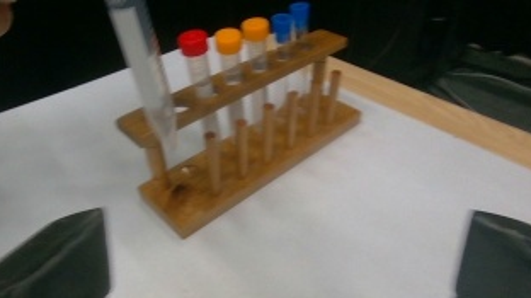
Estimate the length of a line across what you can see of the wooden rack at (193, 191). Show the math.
True size ≈ 19.2 cm
Edges: (152, 177), (336, 95)
Size in the image = √((336 - 152)² + (177 - 95)²) = 201 px
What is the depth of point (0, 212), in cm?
33.2
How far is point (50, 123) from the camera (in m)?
0.43
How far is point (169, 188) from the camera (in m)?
0.32
